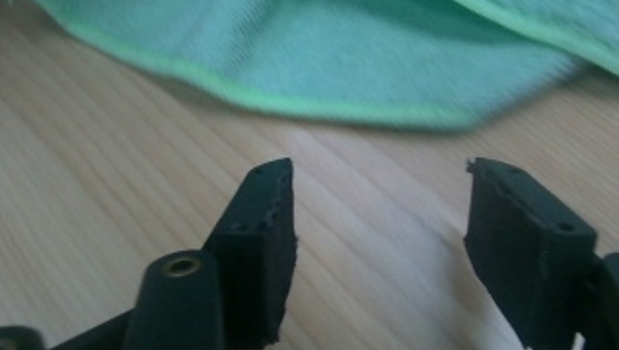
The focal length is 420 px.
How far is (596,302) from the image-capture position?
64mm

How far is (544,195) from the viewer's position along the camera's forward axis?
0.076m

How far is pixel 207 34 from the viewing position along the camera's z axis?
0.498 ft

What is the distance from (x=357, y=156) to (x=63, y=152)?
105mm

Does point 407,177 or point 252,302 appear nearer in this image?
point 252,302

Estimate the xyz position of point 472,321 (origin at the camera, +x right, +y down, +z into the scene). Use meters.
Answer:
(0.044, 0.039, 0.110)

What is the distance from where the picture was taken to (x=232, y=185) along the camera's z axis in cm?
14.1

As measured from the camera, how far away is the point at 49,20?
0.628ft

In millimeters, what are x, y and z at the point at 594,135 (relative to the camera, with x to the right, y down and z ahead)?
(91, -13, 126)

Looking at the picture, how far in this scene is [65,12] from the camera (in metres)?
0.179

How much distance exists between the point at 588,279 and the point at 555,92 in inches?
3.55

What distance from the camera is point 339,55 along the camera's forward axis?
0.148 meters

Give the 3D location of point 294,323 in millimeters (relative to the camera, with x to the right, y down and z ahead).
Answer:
(-4, 41, 119)

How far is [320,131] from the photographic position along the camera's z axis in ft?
0.472

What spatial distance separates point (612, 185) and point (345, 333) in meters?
0.090

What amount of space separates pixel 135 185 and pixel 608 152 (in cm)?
15.3

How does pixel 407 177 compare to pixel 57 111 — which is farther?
pixel 57 111

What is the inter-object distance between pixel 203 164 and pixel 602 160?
128 millimetres

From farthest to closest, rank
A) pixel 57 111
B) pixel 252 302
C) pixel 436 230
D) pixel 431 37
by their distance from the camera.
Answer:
pixel 57 111 → pixel 431 37 → pixel 436 230 → pixel 252 302

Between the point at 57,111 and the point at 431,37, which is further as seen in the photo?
the point at 57,111

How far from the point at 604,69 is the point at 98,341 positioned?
162 mm

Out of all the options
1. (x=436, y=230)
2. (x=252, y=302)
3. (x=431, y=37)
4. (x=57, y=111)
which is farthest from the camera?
(x=57, y=111)

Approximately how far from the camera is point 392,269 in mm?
120
